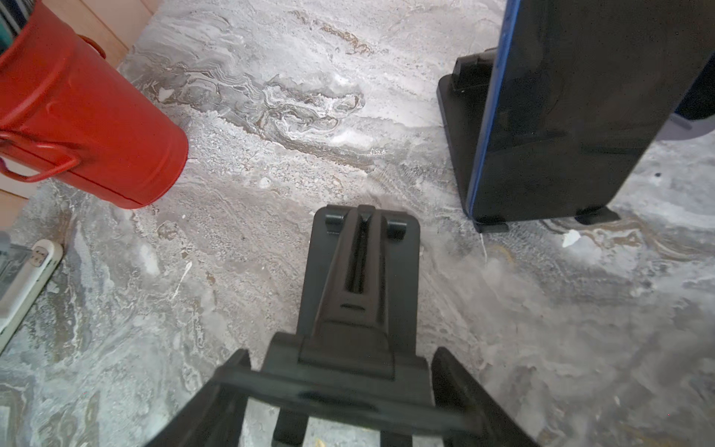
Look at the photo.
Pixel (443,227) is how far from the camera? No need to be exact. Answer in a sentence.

Pixel (443,227) sits about 17 centimeters away.

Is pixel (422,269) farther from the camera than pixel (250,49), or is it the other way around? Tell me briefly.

Farther: pixel (250,49)

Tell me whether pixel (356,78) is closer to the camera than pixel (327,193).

No

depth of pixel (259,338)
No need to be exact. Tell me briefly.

Maybe 17 centimeters.

